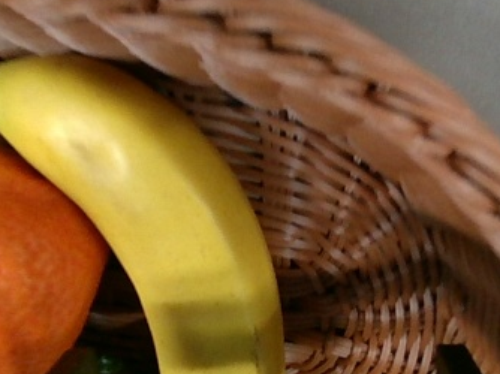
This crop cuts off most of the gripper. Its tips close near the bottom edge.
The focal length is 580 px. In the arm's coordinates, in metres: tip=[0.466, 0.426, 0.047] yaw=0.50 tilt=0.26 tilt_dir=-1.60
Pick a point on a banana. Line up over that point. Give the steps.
Banana: pixel (130, 159)
Going straight down, the gripper lands at: (267, 358)
Error right in the image ~ -0.033 m
Error up in the image ~ 0.060 m
Image right, in the arm's axes = (cos(yaw), sin(yaw)) = (cos(0.50), sin(0.50)) = (0.878, 0.479)
Image up, in the arm's axes = (-sin(yaw), cos(yaw)) = (-0.479, 0.878)
Move = error right * image right + error up * image up = -0.033 * (0.878, 0.479) + 0.060 * (-0.479, 0.878) = (-0.058, 0.037) m
Goal = tip + move = (0.466, 0.426) + (-0.058, 0.037) = (0.408, 0.463) m
Length of the move = sqrt((-0.058)**2 + 0.037**2) = 0.069 m
Already lined up (within 0.02 m)? 0.069 >= 0.02, so no
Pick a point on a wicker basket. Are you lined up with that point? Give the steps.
Wicker basket: pixel (416, 238)
Going straight down, the gripper lands at: (267, 358)
Error right in the image ~ 0.042 m
Error up in the image ~ 0.020 m
Image right, in the arm's axes = (cos(yaw), sin(yaw)) = (cos(0.50), sin(0.50)) = (0.878, 0.479)
Image up, in the arm's axes = (-sin(yaw), cos(yaw)) = (-0.479, 0.878)
Move = error right * image right + error up * image up = 0.042 * (0.878, 0.479) + 0.020 * (-0.479, 0.878) = (0.027, 0.038) m
Goal = tip + move = (0.466, 0.426) + (0.027, 0.038) = (0.493, 0.464) m
Length of the move = sqrt(0.027**2 + 0.038**2) = 0.047 m
Lined up (within 0.02 m)? 0.047 >= 0.02, so no
